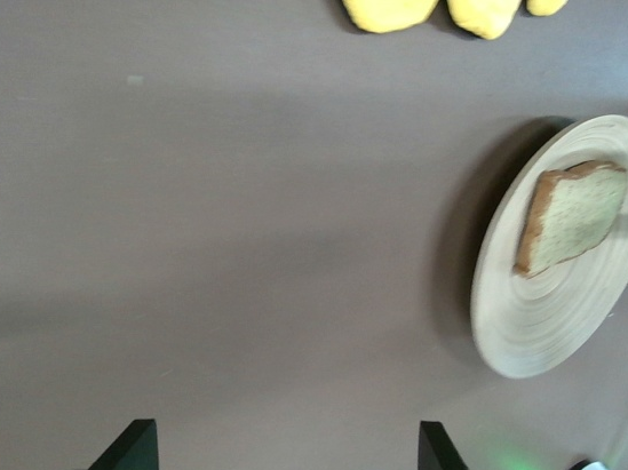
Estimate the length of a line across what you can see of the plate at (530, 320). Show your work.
True span ≈ 29.0 cm
Edges: (499, 372), (626, 118)
Span in pixels = √((626 - 499)² + (372 - 118)²) = 284 px
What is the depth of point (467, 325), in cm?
49.7
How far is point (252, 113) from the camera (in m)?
0.298
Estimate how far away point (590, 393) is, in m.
0.730
